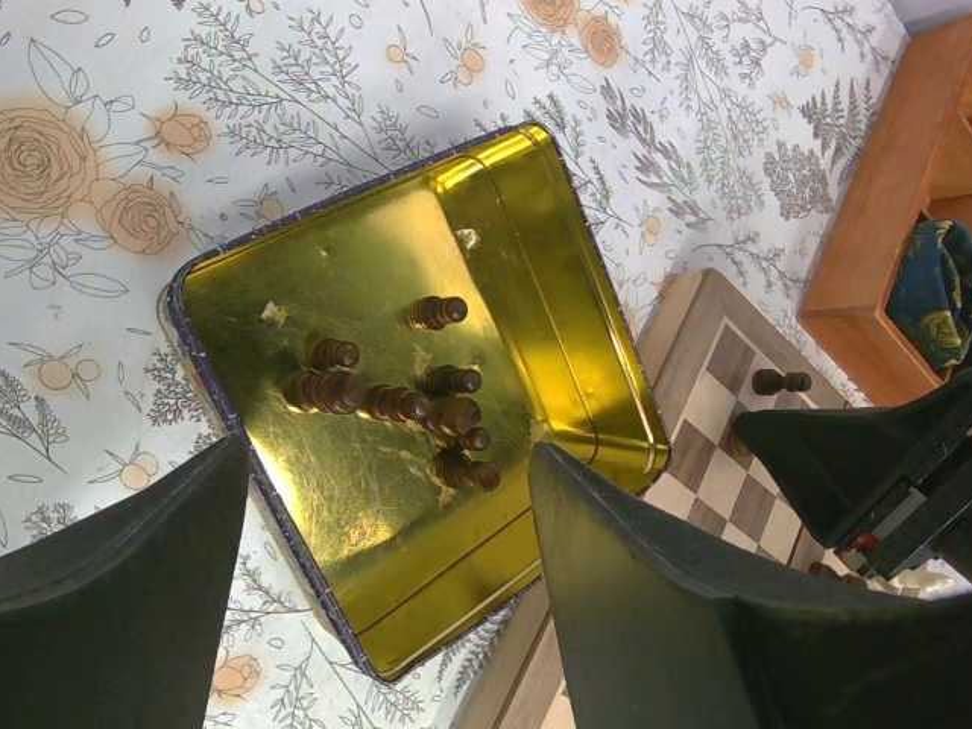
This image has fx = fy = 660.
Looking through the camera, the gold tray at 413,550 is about 29.4 cm away.
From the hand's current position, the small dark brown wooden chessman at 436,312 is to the right.
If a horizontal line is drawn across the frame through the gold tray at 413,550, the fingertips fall above it.
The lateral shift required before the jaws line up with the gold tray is 0.8 cm to the right.
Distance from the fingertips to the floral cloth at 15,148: 18.7 cm.
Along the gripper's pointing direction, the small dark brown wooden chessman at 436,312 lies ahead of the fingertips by 12.1 cm.
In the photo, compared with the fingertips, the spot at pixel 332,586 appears lower.
